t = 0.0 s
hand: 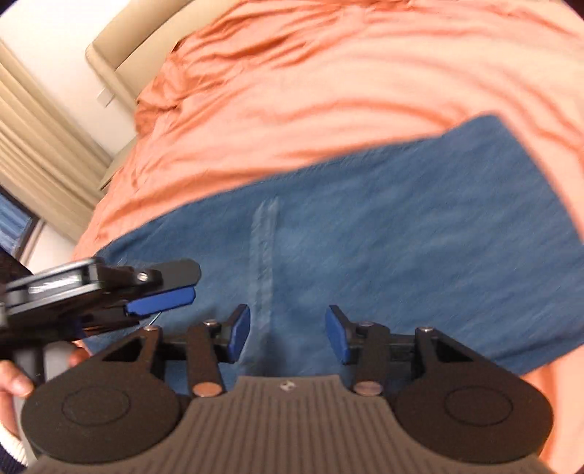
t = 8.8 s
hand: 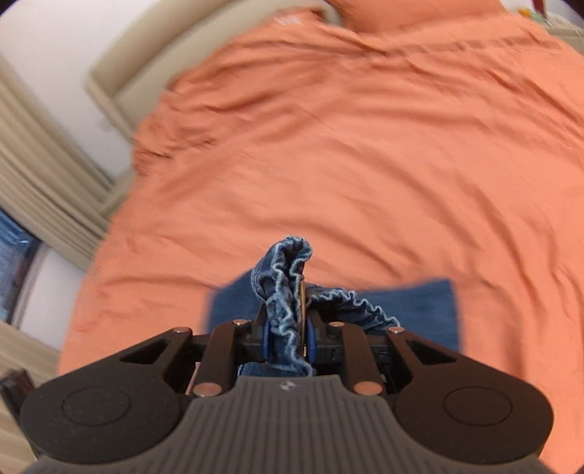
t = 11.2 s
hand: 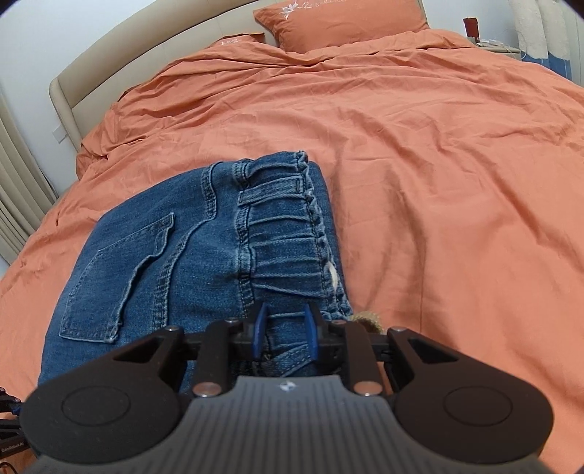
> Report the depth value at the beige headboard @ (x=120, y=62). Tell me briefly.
902mm, roughly.
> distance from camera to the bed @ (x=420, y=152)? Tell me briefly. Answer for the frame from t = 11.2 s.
226mm.
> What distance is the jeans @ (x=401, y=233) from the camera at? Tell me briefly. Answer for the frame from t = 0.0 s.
About 209mm.
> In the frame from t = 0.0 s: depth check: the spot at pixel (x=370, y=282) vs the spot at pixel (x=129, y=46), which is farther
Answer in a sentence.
My answer is the spot at pixel (x=129, y=46).
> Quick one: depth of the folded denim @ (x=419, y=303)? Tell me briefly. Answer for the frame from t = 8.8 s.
267mm.
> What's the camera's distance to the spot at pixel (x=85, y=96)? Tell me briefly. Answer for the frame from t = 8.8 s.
Estimated at 1060mm.
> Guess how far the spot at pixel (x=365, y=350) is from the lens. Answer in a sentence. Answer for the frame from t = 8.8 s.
The spot at pixel (x=365, y=350) sits about 75mm away.
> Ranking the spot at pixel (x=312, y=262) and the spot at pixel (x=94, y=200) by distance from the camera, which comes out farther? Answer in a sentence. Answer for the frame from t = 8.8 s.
The farther one is the spot at pixel (x=94, y=200).
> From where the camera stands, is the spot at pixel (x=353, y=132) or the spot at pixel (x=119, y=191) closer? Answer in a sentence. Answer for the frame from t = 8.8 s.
The spot at pixel (x=353, y=132) is closer.
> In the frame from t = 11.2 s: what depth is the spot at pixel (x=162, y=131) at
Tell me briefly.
Approximately 668mm.
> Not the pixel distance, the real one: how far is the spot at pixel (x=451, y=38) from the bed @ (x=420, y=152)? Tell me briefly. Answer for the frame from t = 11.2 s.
Approximately 820mm.
